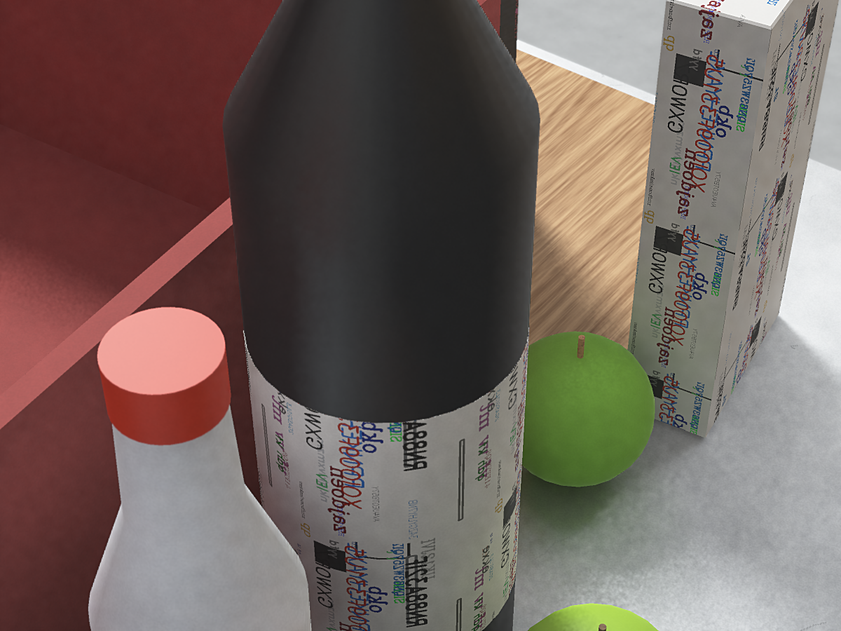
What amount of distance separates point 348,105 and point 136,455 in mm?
103

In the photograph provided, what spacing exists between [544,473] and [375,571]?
0.14m

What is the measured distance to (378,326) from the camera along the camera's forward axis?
451 millimetres

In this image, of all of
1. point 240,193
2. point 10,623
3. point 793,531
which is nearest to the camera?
point 240,193

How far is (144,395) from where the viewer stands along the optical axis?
37.9cm

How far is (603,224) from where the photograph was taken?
2.588 feet

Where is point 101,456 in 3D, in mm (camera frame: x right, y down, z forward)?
(-98, 43, 504)

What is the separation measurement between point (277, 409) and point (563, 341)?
183 millimetres

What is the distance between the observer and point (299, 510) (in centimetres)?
51.7

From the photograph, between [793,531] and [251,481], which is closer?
[251,481]

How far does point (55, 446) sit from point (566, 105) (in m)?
0.45

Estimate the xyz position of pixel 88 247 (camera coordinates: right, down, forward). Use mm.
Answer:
(-156, -32, 773)

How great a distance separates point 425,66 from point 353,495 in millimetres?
145

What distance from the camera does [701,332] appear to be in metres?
0.65

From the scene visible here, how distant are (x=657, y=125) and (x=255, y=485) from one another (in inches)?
7.73

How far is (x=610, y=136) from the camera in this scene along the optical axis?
84.2 cm

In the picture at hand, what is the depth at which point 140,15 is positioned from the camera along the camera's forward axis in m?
0.74

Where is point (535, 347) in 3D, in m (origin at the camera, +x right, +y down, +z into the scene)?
(0.045, 0.013, 0.649)

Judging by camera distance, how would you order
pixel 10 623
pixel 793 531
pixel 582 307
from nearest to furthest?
pixel 10 623 < pixel 793 531 < pixel 582 307

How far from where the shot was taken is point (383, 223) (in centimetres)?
42.7

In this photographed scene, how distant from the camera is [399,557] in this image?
20.36 inches
